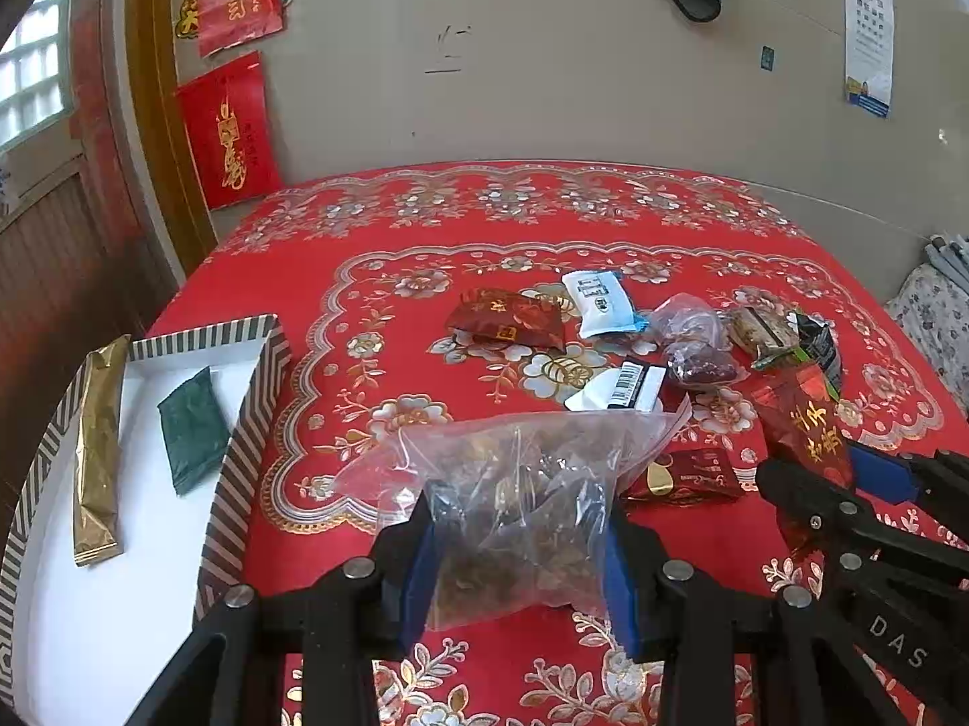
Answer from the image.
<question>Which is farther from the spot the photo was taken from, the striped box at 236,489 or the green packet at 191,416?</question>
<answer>the green packet</answer>
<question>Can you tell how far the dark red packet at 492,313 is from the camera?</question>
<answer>0.27 m</answer>
